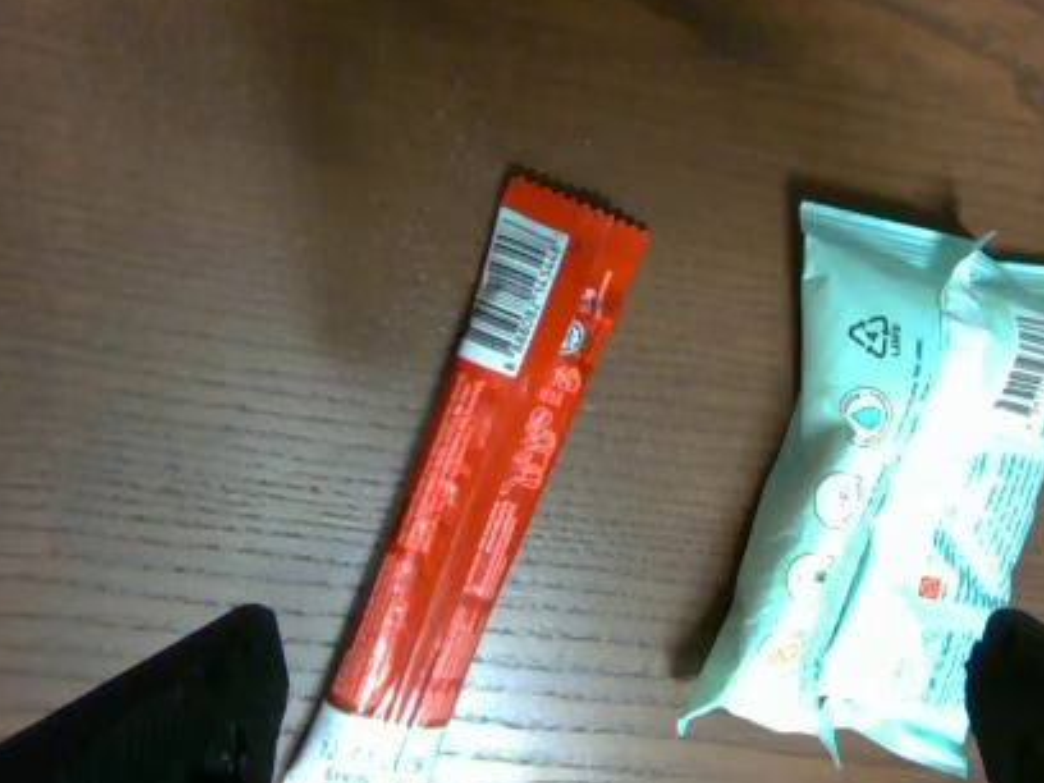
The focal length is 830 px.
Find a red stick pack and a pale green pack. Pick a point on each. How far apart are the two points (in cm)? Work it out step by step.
Red stick pack: pixel (559, 267), depth ≈ 17.9 cm
Pale green pack: pixel (948, 333), depth ≈ 18.2 cm
Difference in the image plane ≈ 8.6 cm
Depth difference = 18.2 - 17.9 = 0.3 cm
Straight-line distance = √(difference in the image plane² + depth difference²) = √(8.6² + 0.3²) = 8.6 cm
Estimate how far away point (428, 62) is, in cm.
17.3
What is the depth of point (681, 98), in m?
0.185
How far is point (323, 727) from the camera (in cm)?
18.7
